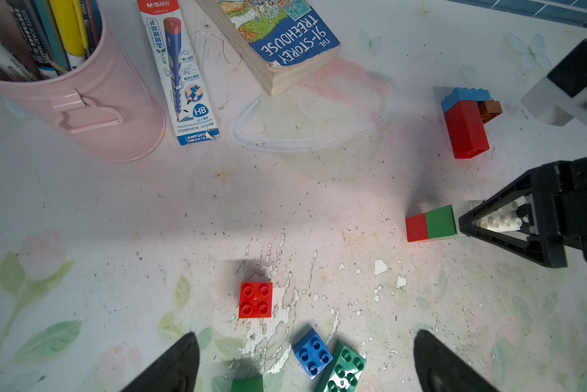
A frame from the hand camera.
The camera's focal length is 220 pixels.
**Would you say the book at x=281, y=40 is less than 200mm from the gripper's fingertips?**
Nope.

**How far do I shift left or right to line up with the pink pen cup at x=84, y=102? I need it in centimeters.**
16.8cm left.

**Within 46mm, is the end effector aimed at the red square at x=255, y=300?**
Nope.

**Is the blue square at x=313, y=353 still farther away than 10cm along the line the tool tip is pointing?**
Nope.

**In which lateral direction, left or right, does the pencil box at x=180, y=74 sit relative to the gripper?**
Left, that's it.

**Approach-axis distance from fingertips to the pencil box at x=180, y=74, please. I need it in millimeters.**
That'd be 251mm.

